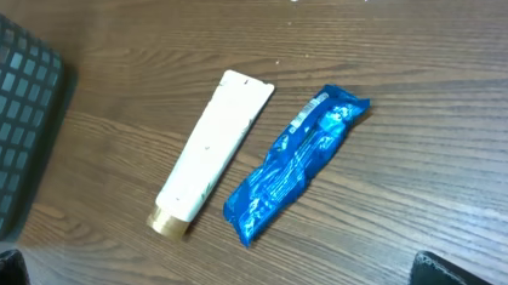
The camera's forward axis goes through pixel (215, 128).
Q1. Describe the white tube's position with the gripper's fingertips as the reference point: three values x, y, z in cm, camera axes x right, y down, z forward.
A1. 3.2, -7.6, 38.2

